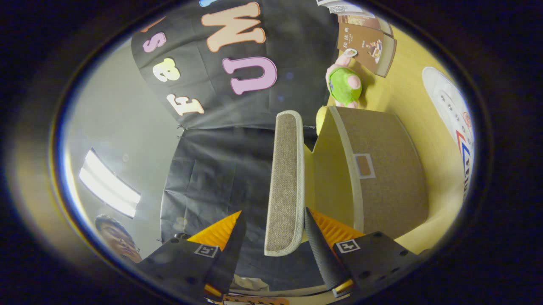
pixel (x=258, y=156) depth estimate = 96.4 cm
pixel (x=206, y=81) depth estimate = 70.3 cm
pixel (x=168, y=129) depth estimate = 109.6 cm
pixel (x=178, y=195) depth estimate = 92.4 cm
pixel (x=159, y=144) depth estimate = 102.0 cm
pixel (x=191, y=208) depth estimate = 87.0 cm
